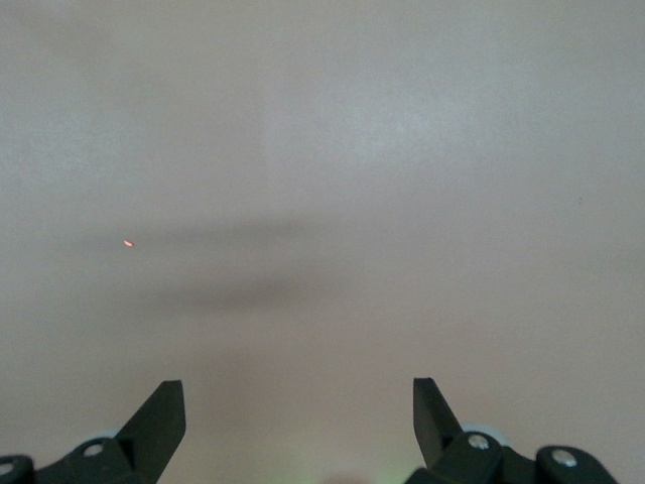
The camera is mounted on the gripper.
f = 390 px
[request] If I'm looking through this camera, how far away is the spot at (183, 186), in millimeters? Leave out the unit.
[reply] 596
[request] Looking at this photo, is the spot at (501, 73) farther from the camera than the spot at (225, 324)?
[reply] No.
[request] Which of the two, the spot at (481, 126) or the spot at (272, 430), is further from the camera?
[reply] spot at (272, 430)
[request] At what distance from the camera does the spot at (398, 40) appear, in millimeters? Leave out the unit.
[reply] 545
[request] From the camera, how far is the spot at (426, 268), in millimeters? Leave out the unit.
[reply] 612
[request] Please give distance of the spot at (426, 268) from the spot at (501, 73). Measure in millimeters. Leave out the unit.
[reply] 302
